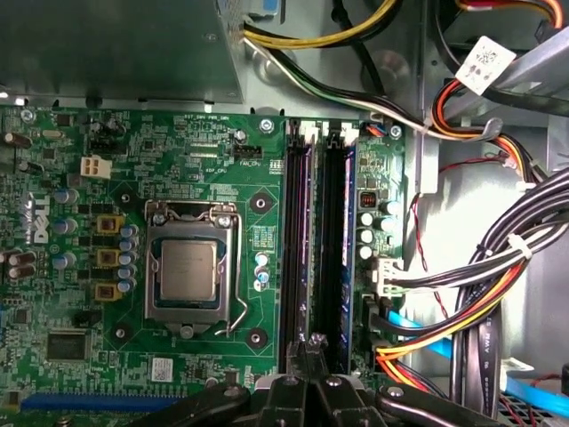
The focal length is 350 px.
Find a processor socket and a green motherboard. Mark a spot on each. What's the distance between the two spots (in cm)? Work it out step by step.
Processor socket: at (188, 272), depth ≈ 18.9 cm
Green motherboard: at (222, 143), depth ≈ 19.6 cm
Difference in the image plane ≈ 7.3 cm
Depth difference = 19.6 − 18.9 = 0.7 cm
Straight-line distance = √(difference in the image plane² + depth difference²) = √(7.3² + 0.7²) = 7.3 cm
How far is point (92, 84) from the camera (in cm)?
18.2
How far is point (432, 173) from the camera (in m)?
0.20
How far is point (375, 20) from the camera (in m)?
0.15
